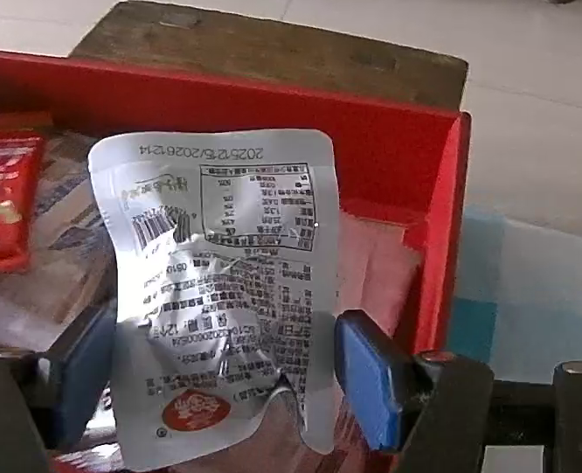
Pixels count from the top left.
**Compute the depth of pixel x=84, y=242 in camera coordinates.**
approx. 26.0 centimetres

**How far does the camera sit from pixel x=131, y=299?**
approx. 13.9 centimetres

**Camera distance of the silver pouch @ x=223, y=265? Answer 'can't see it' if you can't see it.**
approx. 14.1 centimetres

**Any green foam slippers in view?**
no

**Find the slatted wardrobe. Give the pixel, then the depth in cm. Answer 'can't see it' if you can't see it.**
can't see it

